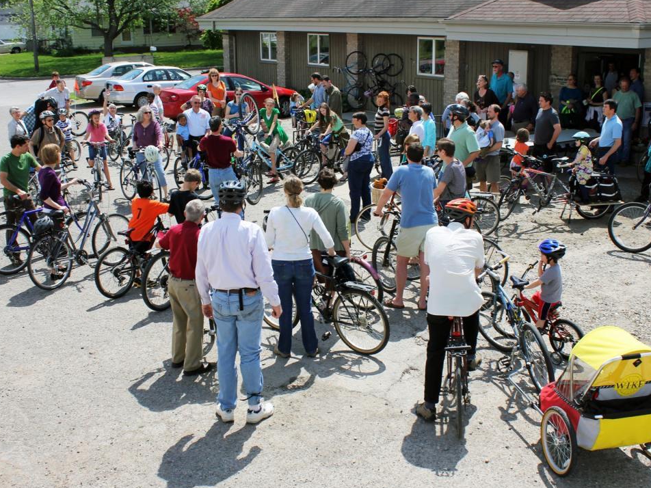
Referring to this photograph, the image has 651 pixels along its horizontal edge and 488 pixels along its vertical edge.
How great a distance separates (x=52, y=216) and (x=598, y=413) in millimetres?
7537

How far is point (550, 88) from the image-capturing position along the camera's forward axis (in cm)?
1852

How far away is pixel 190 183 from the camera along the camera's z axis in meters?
8.55

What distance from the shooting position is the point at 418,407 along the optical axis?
6.51 m

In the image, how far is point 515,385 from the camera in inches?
261

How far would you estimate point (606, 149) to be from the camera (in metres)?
12.5

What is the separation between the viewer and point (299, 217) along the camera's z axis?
23.6 ft

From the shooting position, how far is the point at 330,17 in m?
24.0

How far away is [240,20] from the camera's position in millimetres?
28382

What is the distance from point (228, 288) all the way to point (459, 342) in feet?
6.42

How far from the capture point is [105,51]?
146 feet

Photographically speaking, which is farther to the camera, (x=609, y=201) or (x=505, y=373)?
(x=609, y=201)

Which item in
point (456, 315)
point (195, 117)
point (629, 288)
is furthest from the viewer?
point (195, 117)

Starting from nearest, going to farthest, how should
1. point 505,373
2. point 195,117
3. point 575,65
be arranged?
point 505,373 < point 195,117 < point 575,65

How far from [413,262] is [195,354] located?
326 centimetres

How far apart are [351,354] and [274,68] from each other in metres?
22.8

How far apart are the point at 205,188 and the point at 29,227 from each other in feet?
15.8

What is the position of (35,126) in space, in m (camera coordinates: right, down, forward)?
(-6.10, -2.47, 15.65)

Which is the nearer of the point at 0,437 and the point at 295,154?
the point at 0,437

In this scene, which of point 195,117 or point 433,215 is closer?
point 433,215

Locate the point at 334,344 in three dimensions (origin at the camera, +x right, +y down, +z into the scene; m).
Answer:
(0.09, 1.09, 8.05)

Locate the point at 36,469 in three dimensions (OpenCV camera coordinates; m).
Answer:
(-2.31, 1.81, 5.96)

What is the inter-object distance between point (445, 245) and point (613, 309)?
362cm
